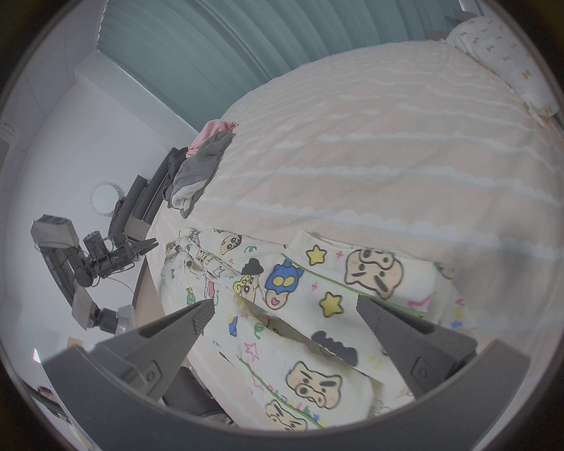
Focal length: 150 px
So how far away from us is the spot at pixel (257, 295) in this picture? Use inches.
6.5 in
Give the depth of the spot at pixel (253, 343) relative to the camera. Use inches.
5.1 in
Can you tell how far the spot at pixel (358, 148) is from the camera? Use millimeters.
204 mm
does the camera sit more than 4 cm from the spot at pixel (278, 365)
Yes
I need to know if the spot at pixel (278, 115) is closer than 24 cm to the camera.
No
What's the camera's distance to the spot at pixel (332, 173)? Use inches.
8.4 in
